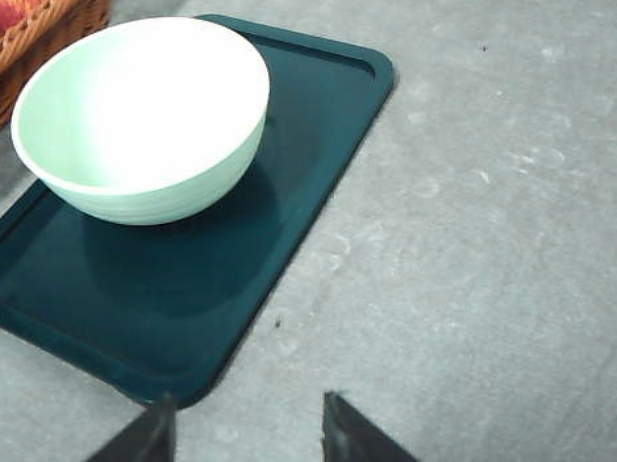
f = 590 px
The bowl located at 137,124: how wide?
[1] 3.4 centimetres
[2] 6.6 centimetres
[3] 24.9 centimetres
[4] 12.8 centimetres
[4] 12.8 centimetres

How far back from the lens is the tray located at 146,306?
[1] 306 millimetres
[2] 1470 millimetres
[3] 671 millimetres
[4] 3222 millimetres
[1] 306 millimetres

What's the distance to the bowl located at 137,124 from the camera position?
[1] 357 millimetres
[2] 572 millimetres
[1] 357 millimetres

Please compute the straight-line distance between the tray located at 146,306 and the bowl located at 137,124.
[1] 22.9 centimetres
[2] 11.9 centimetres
[2] 11.9 centimetres

